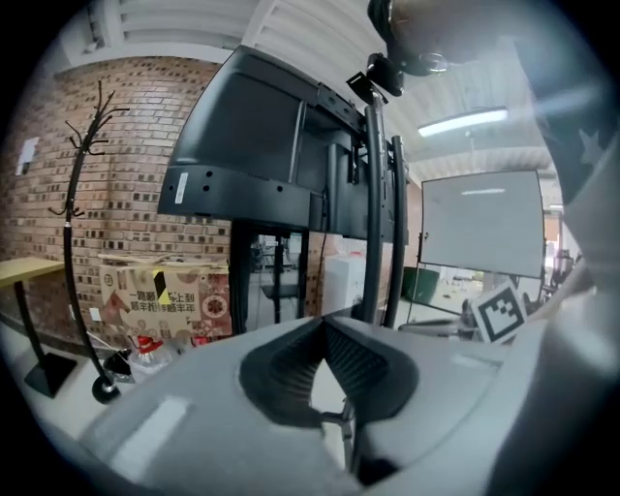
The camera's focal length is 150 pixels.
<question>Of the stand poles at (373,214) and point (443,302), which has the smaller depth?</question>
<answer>The stand poles at (373,214) is nearer.</answer>
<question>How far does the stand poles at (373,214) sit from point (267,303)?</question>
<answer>Somewhere around 56.8 cm.</answer>
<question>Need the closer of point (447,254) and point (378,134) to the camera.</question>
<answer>It looks like point (378,134) is nearer.</answer>
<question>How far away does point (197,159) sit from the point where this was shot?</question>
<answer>I'd say 22.2 cm.</answer>
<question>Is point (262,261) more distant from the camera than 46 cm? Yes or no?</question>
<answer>Yes</answer>
